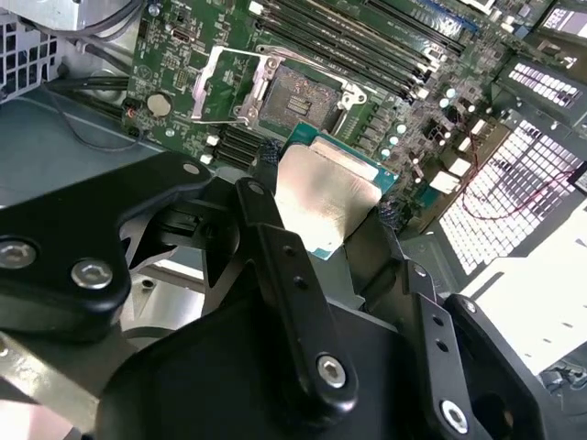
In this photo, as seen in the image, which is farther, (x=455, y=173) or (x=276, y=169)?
(x=455, y=173)

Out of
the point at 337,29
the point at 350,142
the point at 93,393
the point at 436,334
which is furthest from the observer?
the point at 350,142

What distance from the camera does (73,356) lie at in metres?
0.060

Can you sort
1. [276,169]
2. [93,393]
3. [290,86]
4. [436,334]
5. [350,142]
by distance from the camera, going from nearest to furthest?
[93,393]
[436,334]
[276,169]
[290,86]
[350,142]

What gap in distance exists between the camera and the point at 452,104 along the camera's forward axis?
0.317 m

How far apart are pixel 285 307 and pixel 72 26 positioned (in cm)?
23.7

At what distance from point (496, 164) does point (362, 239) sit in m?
0.215

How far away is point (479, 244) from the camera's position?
28.7 centimetres

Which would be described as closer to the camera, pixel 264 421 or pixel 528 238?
pixel 264 421

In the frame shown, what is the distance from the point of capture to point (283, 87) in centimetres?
31.1

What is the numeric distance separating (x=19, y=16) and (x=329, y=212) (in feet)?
0.805

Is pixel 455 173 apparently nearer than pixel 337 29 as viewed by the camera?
No

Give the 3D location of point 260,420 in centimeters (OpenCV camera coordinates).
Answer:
(-0.5, 3.2, 5.7)

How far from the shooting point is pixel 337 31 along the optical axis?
28.5 cm

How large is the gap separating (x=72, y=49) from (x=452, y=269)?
376mm

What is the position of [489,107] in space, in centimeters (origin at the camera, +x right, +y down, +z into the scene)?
(17.3, -9.7, 31.6)

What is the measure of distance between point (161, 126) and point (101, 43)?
0.083m

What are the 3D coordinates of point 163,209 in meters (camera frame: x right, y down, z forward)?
(-0.034, -0.002, 0.096)

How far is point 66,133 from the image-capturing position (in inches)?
11.97

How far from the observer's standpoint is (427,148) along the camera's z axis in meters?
0.343

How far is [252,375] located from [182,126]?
12.22 inches

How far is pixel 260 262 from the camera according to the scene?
0.269 ft

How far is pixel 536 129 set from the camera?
27.3 cm
